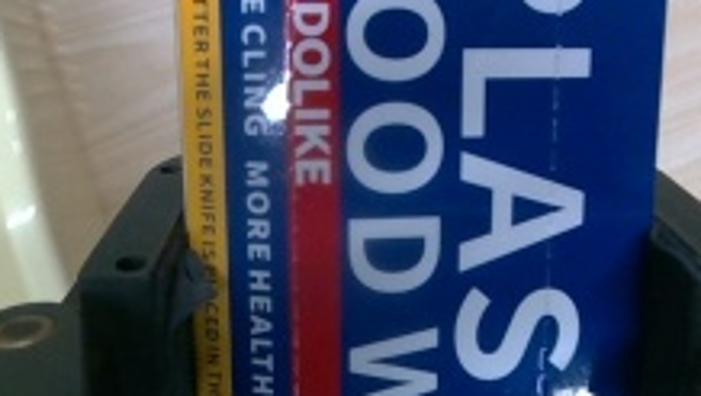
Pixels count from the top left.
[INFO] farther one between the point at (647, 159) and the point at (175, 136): point at (175, 136)
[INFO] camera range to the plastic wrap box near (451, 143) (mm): 79
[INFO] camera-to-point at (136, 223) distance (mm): 82
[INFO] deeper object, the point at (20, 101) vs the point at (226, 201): point at (20, 101)
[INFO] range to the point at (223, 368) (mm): 82
